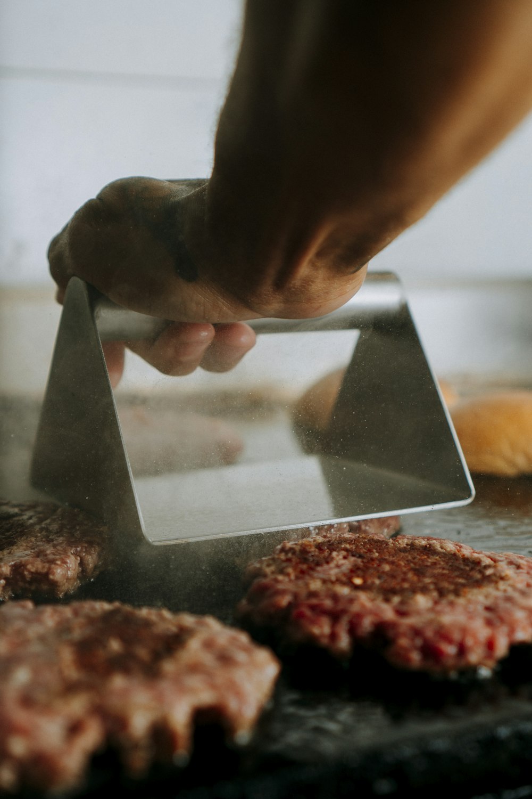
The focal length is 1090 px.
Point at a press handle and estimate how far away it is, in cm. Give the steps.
Position in the image: (343, 318)
Edges: (97, 325), (404, 303)
Size in the image = √((404 − 97)² + (325 − 303)²) = 308 px
True size ≈ 12.8 cm
Depth = focal length × true size ÷ size in the image = 1090 × 12.8 ÷ 308 = 45.3 cm
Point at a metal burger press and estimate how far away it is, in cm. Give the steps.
Position in the image: (271, 474)
Edges: (38, 436), (450, 423)
Size in the image = √((450 − 38)² + (436 − 423)²) = 412 px
True size ≈ 16.8 cm
Depth = focal length × true size ÷ size in the image = 1090 × 16.8 ÷ 412 = 44.4 cm
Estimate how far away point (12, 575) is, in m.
0.373
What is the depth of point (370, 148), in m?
0.325
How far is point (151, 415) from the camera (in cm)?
42.9
